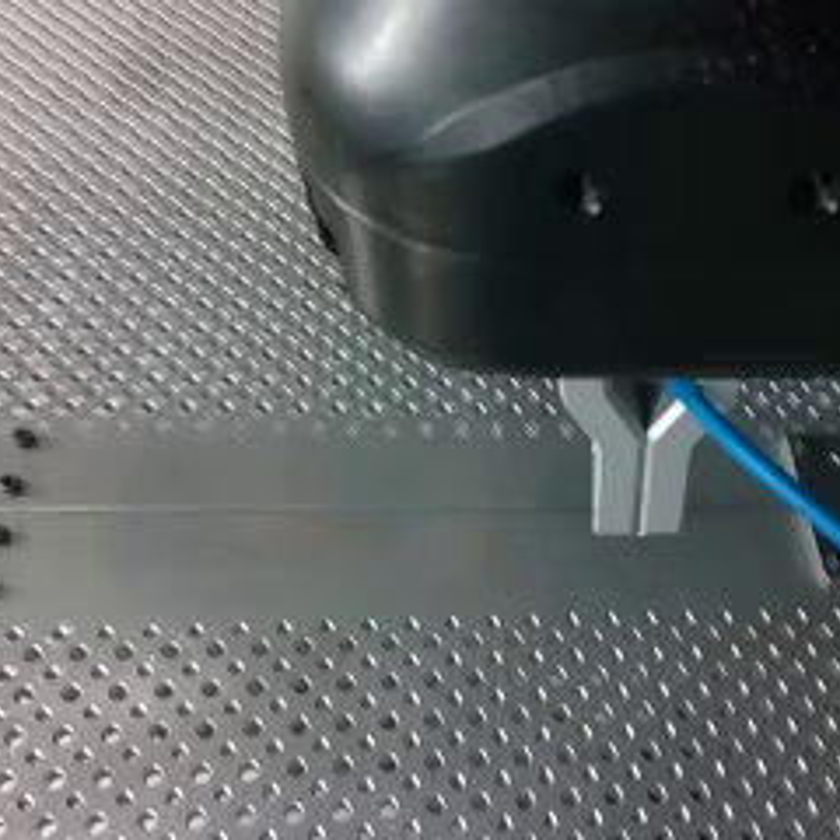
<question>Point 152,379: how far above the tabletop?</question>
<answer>0.0 cm</answer>
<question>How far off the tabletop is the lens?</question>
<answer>46.4 cm</answer>
